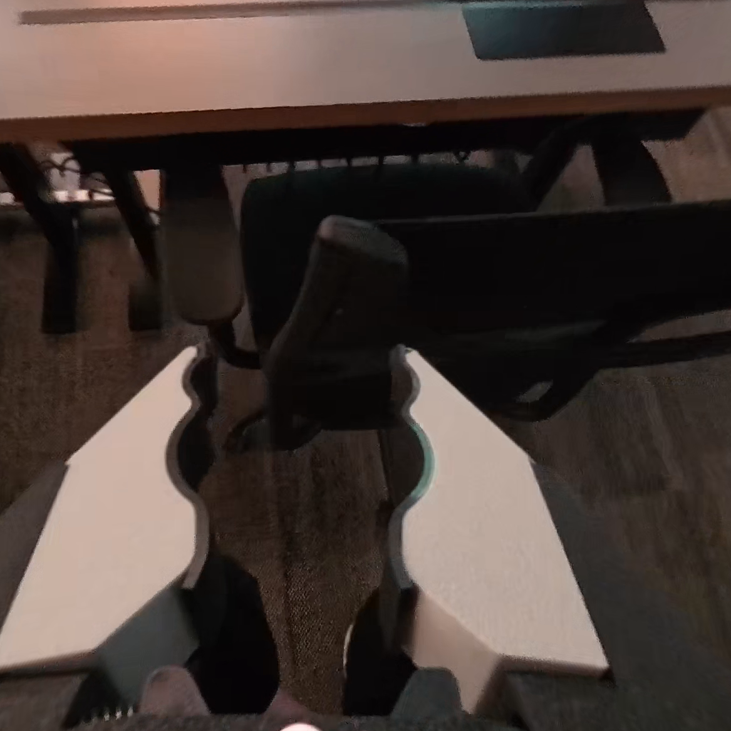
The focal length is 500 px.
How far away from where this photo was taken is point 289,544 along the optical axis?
1.084 metres

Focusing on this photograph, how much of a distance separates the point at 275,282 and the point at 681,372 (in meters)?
1.148

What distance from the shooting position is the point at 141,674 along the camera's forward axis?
5.8cm

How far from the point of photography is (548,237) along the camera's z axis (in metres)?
0.280

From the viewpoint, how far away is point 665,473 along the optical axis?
1.302 metres

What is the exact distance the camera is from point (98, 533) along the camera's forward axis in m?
0.072

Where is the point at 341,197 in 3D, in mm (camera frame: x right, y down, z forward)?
(-51, -286, 898)

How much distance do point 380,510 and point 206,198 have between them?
77.5 cm

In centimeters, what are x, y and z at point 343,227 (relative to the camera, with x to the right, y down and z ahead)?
(-1.1, -5.8, 22.1)

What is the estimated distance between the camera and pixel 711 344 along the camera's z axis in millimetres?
351

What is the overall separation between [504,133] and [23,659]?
2.804 feet

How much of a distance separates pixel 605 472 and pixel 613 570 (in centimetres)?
133.4

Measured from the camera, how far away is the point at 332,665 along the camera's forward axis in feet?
3.291

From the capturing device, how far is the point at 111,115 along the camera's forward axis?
58.7 cm

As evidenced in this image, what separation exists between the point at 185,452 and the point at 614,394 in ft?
4.710

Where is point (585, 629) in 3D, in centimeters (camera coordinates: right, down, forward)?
(2.8, 3.5, 6.7)

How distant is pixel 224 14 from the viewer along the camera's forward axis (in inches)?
26.55
